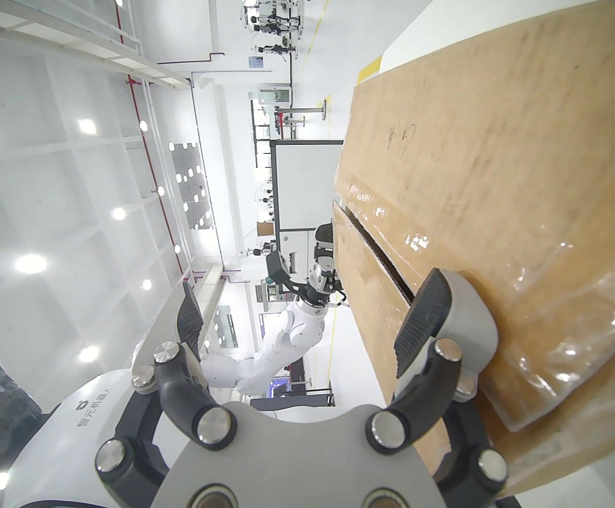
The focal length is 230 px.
Q: How far is the surface at x=289, y=220 beyond the surface at x=442, y=36 as seen from the camera (millimetres)? Roughly is fine. Format: JSON
A: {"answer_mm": 669}
Q: What is the Euclidean distance between the surface at x=317, y=310 and the surface at x=471, y=21 (millimetres)? Roughly is fine. Format: JSON
A: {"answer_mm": 537}
Q: Say whether the surface at x=83, y=432 is located less than 700 millimetres from the camera that shot this. Format: JSON
A: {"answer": true}
Q: Nearer to camera: the surface at x=301, y=193, or the surface at x=317, y=310? Format: JSON
A: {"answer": "surface at x=317, y=310"}
Q: the depth at the surface at x=471, y=21 (millimetres)? Roughly is fine. Format: JSON
A: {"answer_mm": 276}
Q: What's the range from the camera to the surface at x=289, y=234 (millimetres)? Roughly is fine. Format: JSON
A: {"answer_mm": 1041}
